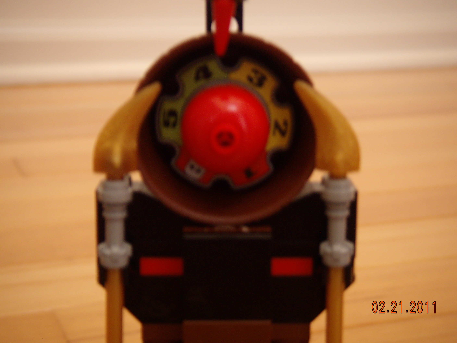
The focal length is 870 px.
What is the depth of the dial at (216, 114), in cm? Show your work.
Opposite edges: (155, 121), (293, 121)
True size ~ 2.6 cm
Size in the image = 293 - 155 = 138 px
Distance = focal length * true size / size in the image = 870 * 2.6 / 138 = 16.4 cm
